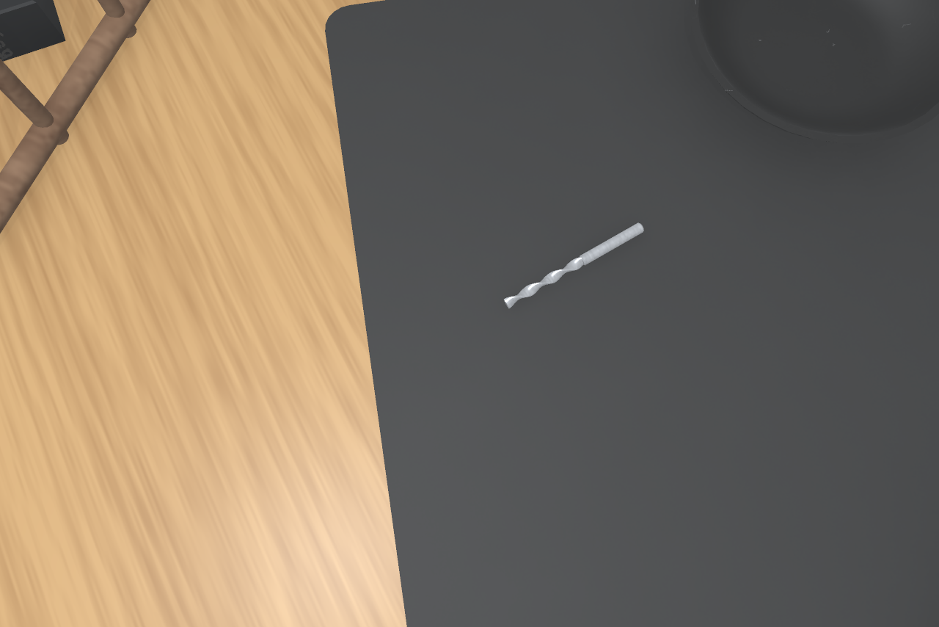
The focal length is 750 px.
What is the depth value of the spot at pixel (291, 17) (millimetres)? Answer: 297 millimetres.
How far away from the viewer does the spot at pixel (910, 133) sit (millimetres)? Answer: 281 millimetres.
depth of the spot at pixel (718, 27)
Use millimetres. Answer: 286 millimetres.
please estimate depth for the spot at pixel (289, 562)
Use millimetres. Answer: 232 millimetres.
